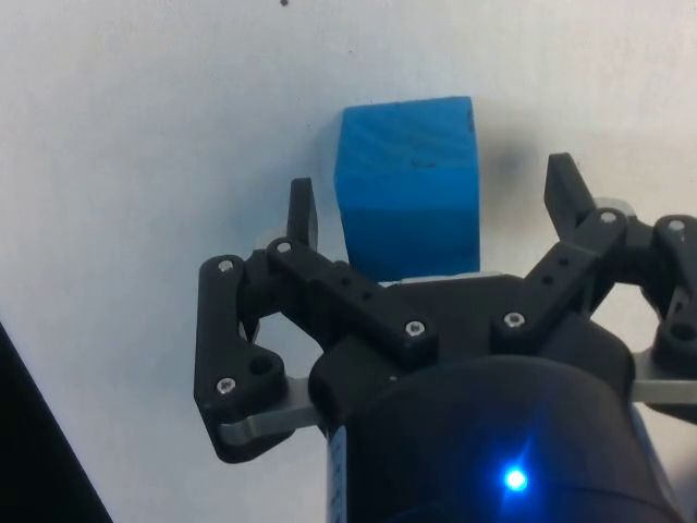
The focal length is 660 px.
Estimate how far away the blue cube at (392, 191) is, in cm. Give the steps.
Real size ~ 4.8 cm
Edges: (336, 197), (478, 183)
Size in the image = sqrt((478 - 336)**2 + (197 - 183)**2) = 143 px
Depth = focal length * real size / size in the image = 660 * 4.8 / 143 = 22.2 cm
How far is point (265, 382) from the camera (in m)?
0.146
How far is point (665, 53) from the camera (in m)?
0.238
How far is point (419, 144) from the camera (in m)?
0.230
